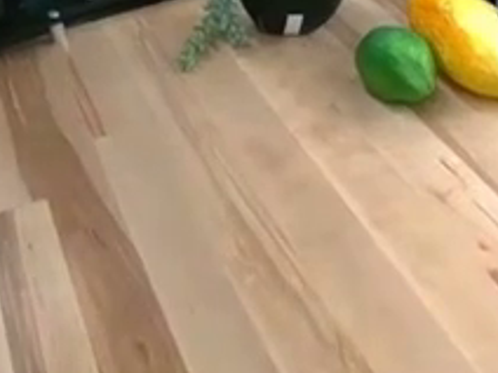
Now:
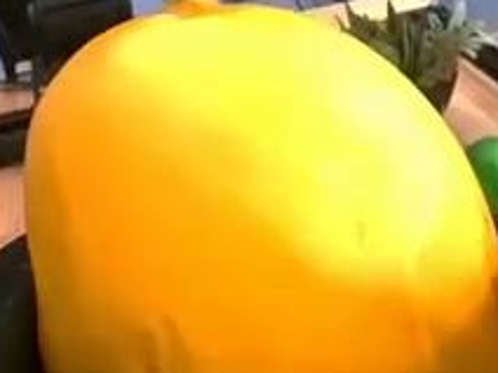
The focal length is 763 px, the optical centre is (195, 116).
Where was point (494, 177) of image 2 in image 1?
[386, 65]
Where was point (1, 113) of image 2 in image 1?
out of view
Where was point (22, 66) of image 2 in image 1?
out of view
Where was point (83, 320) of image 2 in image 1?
moved
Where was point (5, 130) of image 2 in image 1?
out of view
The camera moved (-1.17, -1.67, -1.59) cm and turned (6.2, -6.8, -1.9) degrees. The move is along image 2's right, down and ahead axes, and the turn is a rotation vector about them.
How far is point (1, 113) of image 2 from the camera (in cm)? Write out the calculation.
Same point in image 1: out of view, so can't triangulate
Depth ≈ 76.6 cm
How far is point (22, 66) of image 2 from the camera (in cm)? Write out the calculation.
Same point in image 1: out of view, so can't triangulate
Depth ≈ 86.0 cm
